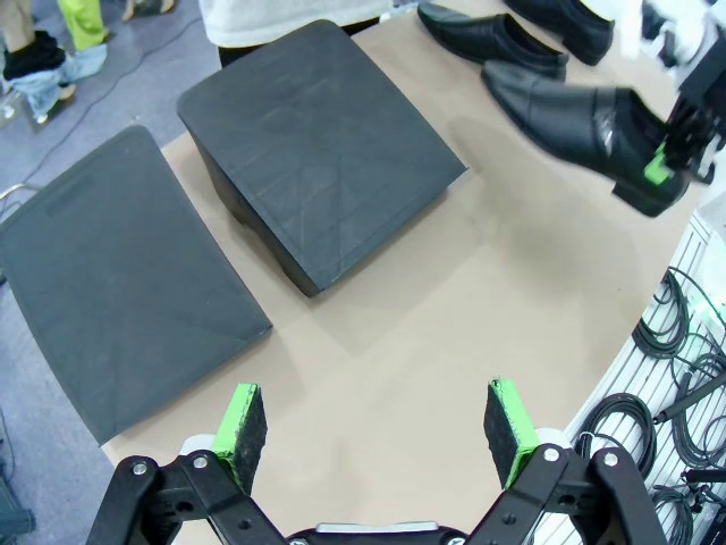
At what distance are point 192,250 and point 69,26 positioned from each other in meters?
2.244

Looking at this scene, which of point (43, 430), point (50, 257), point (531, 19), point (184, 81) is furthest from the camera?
point (184, 81)

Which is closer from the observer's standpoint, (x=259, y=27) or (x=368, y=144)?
(x=368, y=144)

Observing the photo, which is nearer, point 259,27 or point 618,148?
point 618,148

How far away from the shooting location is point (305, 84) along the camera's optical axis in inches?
15.81

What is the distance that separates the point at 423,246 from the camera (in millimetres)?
466

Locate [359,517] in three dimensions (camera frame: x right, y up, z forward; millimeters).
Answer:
(-3, -245, 368)

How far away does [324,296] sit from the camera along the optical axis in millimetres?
438

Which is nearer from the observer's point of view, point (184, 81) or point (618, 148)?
point (618, 148)

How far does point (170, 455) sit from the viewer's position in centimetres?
36.8

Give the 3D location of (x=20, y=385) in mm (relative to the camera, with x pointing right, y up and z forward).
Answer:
(-1311, -422, 1138)

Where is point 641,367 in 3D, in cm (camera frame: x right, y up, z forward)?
(49.0, -16.1, 59.0)

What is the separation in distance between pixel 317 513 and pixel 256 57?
482mm

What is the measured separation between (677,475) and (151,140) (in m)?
0.952

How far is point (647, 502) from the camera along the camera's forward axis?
67 millimetres

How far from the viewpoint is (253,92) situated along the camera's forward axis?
1.266 ft

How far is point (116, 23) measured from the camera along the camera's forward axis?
1.767 meters

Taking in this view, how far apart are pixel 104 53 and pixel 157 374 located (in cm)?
216.9

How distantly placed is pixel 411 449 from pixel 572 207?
376 millimetres

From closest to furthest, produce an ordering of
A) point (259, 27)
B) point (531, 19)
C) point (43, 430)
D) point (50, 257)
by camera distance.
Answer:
point (50, 257) < point (259, 27) < point (531, 19) < point (43, 430)

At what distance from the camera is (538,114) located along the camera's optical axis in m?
0.361

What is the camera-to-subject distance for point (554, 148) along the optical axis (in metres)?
0.370

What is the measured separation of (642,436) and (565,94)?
56.8 cm
